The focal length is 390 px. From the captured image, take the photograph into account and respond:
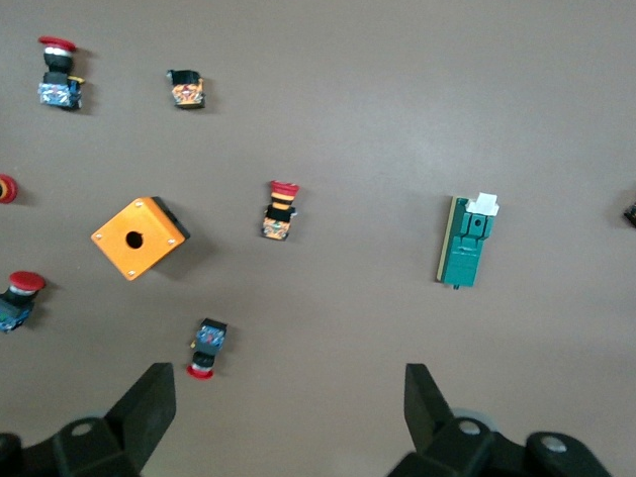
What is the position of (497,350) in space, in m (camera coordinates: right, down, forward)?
(0.271, 0.168, 0.581)

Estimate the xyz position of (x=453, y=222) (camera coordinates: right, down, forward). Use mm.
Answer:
(185, -21, 531)

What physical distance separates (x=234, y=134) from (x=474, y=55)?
0.337 meters

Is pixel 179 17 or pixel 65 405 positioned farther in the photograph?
pixel 65 405

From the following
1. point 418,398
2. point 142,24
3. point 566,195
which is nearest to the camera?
point 418,398

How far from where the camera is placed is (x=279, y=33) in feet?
1.655

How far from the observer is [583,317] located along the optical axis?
0.579 metres

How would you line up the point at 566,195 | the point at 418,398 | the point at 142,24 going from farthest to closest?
1. the point at 566,195
2. the point at 142,24
3. the point at 418,398

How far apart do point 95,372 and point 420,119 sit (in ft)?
1.907

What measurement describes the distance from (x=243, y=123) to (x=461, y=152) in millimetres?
299

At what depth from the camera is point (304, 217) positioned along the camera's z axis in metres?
0.541

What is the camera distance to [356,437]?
23.41 inches

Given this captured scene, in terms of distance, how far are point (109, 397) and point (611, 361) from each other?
0.758 m

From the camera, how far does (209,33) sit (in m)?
0.501

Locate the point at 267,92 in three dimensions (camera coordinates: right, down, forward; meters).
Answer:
(-0.066, -0.192, 0.515)

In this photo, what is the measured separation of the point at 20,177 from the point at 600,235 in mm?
809

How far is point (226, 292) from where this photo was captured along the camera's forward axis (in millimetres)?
553

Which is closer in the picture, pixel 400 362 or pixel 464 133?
pixel 464 133

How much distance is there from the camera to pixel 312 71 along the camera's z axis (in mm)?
513

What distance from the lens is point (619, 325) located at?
0.583 m

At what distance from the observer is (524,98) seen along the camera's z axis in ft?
1.734

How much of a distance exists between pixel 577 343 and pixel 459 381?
18.9cm
